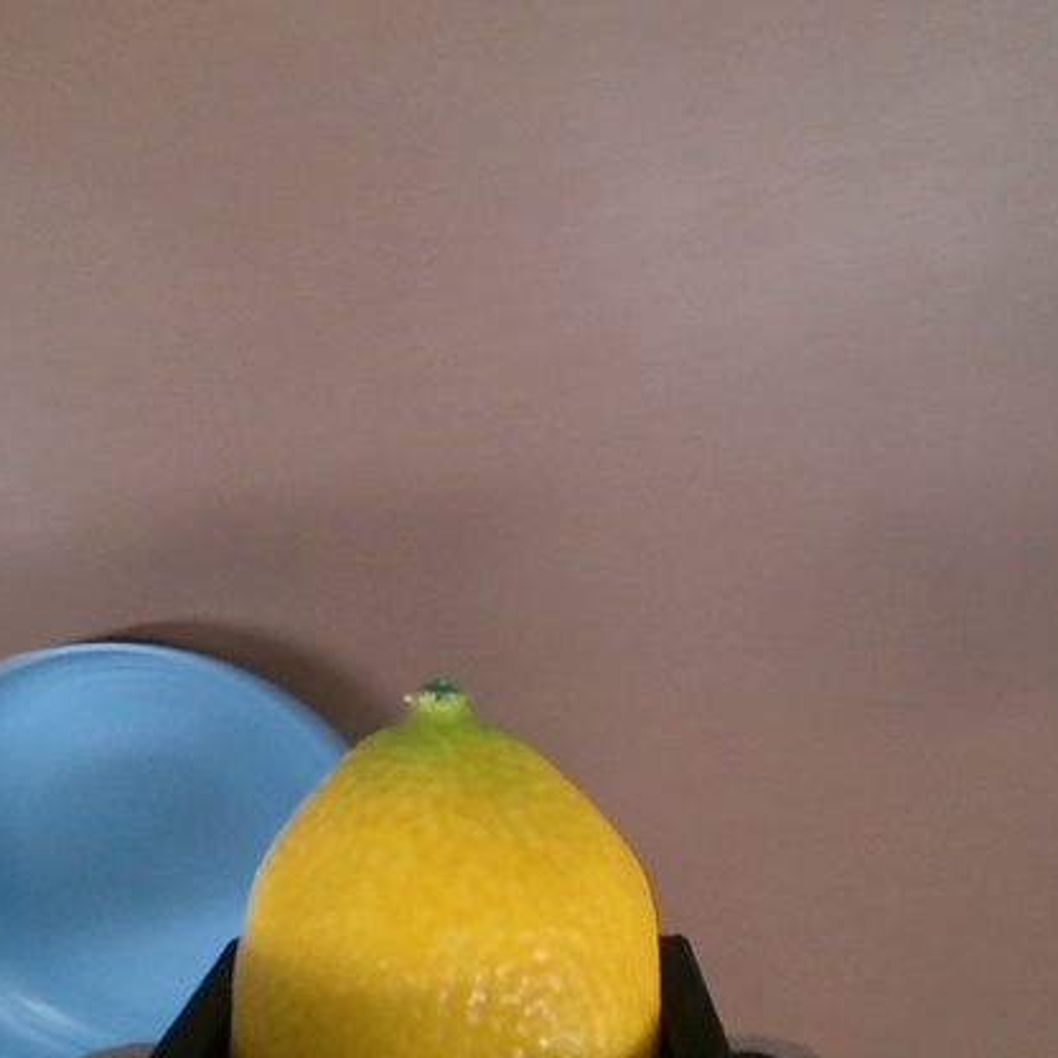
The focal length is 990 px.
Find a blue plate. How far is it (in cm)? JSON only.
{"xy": [69, 820], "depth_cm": 36.8}
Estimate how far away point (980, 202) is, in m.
0.329
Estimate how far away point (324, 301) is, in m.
0.333
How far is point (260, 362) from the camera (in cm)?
33.8
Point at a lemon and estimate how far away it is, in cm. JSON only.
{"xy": [448, 980], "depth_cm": 11.2}
